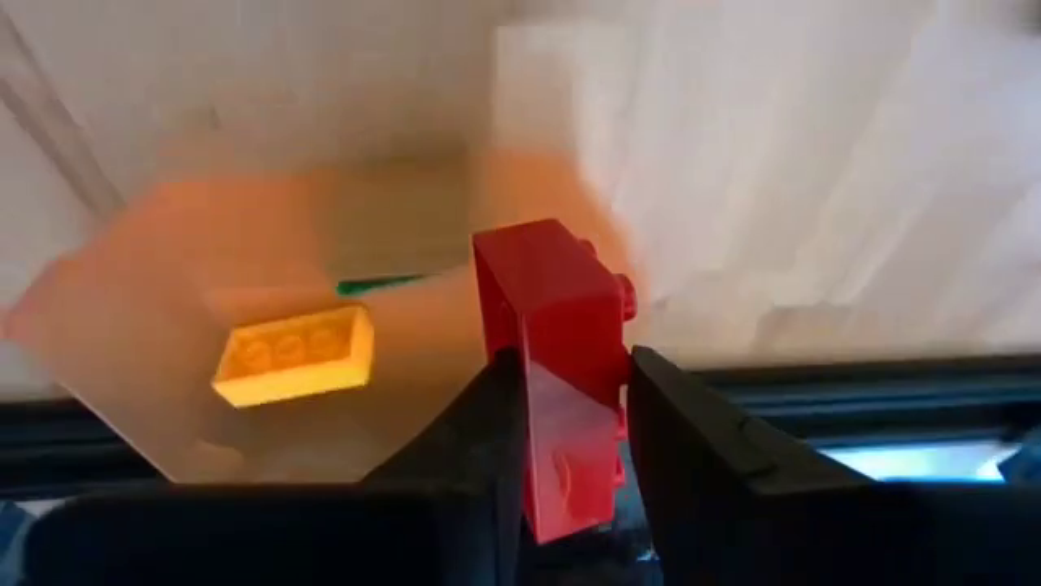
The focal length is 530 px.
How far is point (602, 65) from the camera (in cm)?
17.5
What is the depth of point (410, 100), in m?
0.178
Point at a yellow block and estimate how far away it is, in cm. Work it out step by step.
Position in the image: (298, 357)
Endpoints: (216, 371), (373, 343)
Size in pixels = √((373 - 216)² + (371 - 343)²) = 159 px
Real size ≈ 6.6 cm
Distance from the camera = focal length × real size / size in pixels = 530 × 6.6 / 159 = 22.0 cm
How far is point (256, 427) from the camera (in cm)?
25.2
